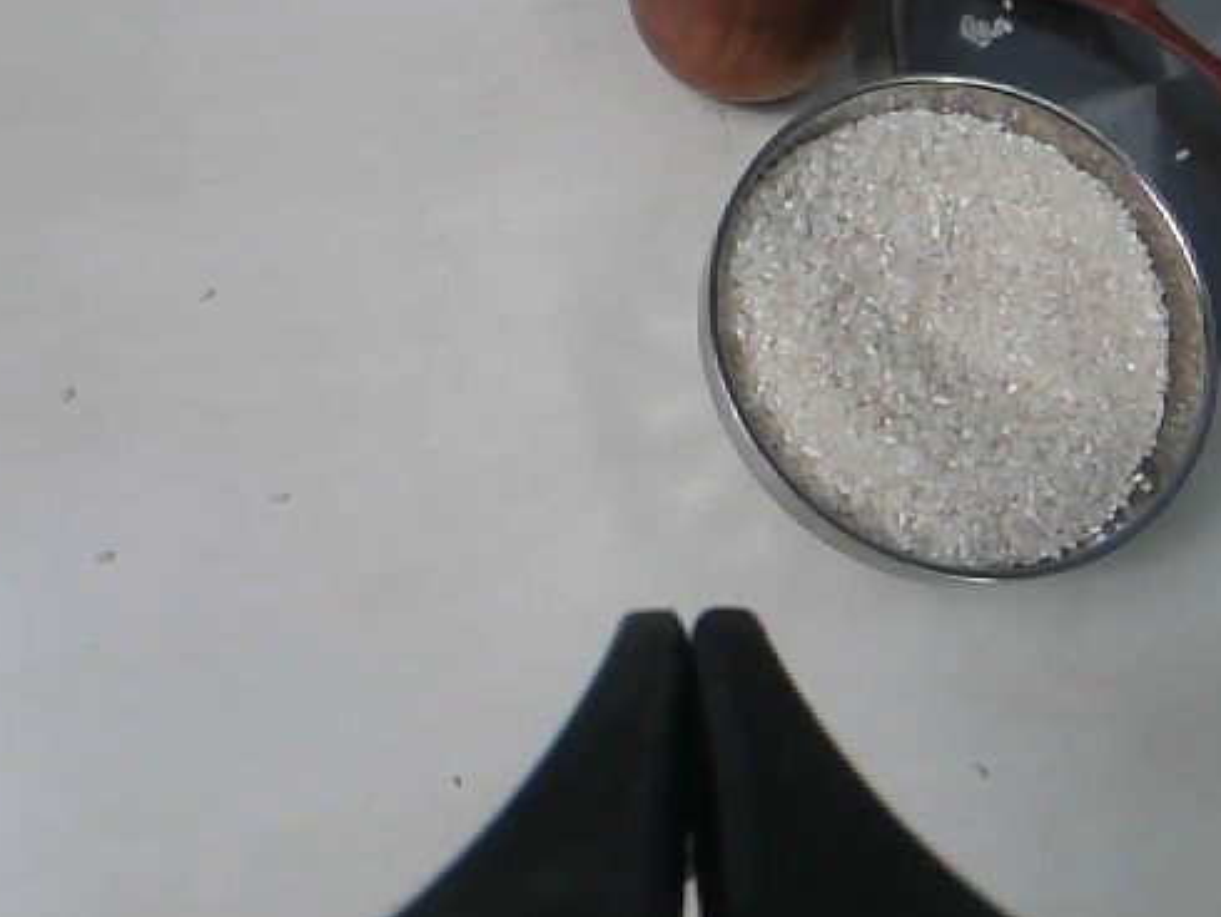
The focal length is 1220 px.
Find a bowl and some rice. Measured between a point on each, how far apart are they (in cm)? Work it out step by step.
Bowl: at (1017, 110), depth: about 34.3 cm
Rice: at (945, 332), depth: about 33.0 cm
Gap across the image: about 6.6 cm
Depth gap = 34.3 - 33.0 = 1.3 cm
Straight-line distance = sqrt(gap across the image^2 + depth gap^2) = sqrt(6.6^2 + 1.3^2) = 6.7 cm
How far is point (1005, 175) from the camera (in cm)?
34.3
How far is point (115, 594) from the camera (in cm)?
32.1
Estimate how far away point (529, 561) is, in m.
0.34
